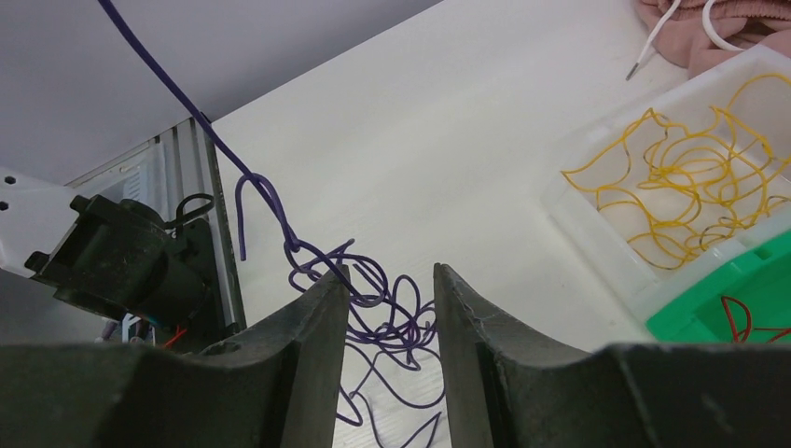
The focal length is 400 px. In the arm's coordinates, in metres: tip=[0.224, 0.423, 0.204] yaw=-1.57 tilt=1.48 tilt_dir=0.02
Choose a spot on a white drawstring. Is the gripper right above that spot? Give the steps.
White drawstring: pixel (713, 35)
Where the gripper would land: (459, 384)
Error right in the picture ≈ 0.252 m
Error up in the picture ≈ 0.259 m
Picture right, in the arm's axes = (cos(yaw), sin(yaw)) = (cos(-1.57), sin(-1.57)) = (0.001, -1.000)
Picture up, in the arm's axes = (-sin(yaw), cos(yaw)) = (1.000, 0.001)
Move = error right × picture right + error up × picture up = 0.252 × (0.001, -1.000) + 0.259 × (1.000, 0.001) = (0.259, -0.252) m
New position = tip + move = (0.224, 0.423) + (0.259, -0.252) = (0.483, 0.171) m
Length of the move = √(0.259² + (-0.252)²) = 0.361 m
Lined up (within 0.02 m)? 0.361 ≥ 0.02, so no
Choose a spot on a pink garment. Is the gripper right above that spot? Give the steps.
Pink garment: pixel (751, 22)
Where the gripper would land: (459, 384)
Error right in the picture ≈ 0.299 m
Error up in the picture ≈ 0.287 m
Picture right, in the arm's axes = (cos(yaw), sin(yaw)) = (cos(-1.57), sin(-1.57)) = (0.001, -1.000)
Picture up, in the arm's axes = (-sin(yaw), cos(yaw)) = (1.000, 0.001)
Move = error right × picture right + error up × picture up = 0.299 × (0.001, -1.000) + 0.287 × (1.000, 0.001) = (0.287, -0.299) m
New position = tip + move = (0.224, 0.423) + (0.287, -0.299) = (0.511, 0.124) m
Length of the move = √(0.287² + (-0.299)²) = 0.414 m
Lined up (within 0.02 m)? 0.414 ≥ 0.02, so no
